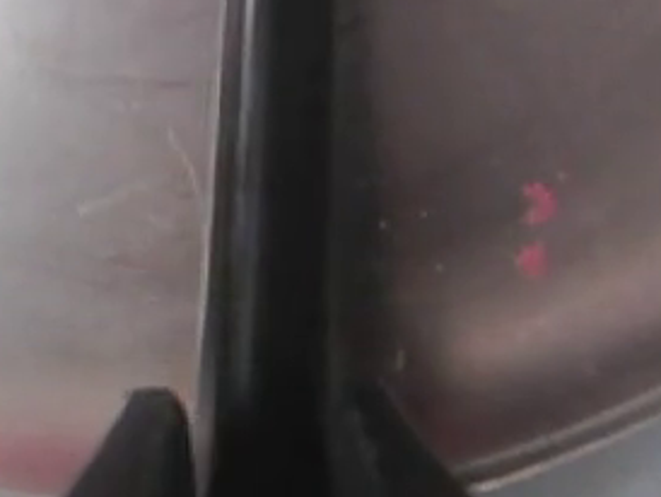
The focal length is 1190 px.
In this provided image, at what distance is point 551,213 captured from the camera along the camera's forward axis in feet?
0.47

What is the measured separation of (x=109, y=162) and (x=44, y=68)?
0.01m

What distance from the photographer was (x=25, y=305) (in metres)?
0.15

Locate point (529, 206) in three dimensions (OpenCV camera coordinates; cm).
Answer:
(2.4, -0.5, 14.5)

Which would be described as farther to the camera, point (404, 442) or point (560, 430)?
point (560, 430)

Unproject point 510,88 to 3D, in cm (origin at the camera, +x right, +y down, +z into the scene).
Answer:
(2.2, -1.9, 14.5)

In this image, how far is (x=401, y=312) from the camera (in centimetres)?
14.3

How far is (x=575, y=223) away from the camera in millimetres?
144

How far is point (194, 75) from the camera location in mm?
147

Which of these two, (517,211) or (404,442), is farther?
(517,211)

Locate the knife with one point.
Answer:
[271,174]

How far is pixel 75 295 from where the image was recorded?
150mm

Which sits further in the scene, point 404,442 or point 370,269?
point 370,269

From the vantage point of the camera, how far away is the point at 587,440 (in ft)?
0.47

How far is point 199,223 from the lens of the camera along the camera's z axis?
0.15 metres

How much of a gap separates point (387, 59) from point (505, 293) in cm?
3.2

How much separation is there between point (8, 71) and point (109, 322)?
35mm
